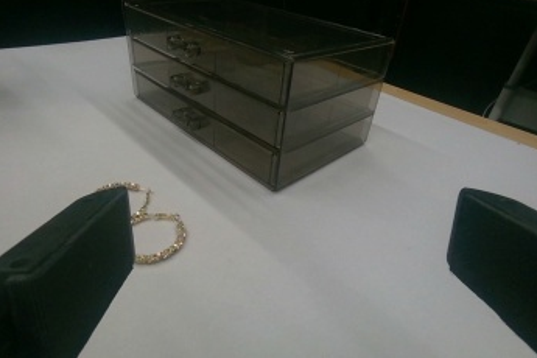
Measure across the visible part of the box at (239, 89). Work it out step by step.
Physical span: about 25.9 cm
Edges: (131, 62), (370, 123)
Apparent span = sqrt((370 - 131)^2 + (123 - 62)^2) = 247 px
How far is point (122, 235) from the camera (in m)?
0.079
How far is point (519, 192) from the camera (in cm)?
29.4
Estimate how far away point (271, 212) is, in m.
0.249
